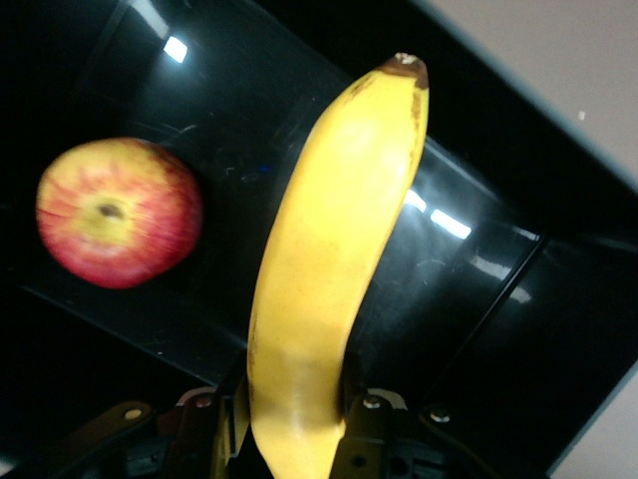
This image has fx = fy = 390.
range the surface at (473, 417) to the surface at (368, 128):
0.218 m
nearer of the surface at (314, 259) and the surface at (42, 32):
the surface at (314, 259)
measured depth of the surface at (473, 417):
0.247 m
range to the surface at (368, 128):
0.107 m
closer: the surface at (360, 227) or the surface at (293, 411):
the surface at (360, 227)
distance the surface at (318, 270) to the surface at (293, 411):
0.055 m
the surface at (318, 270) distance from lens:
0.120 m
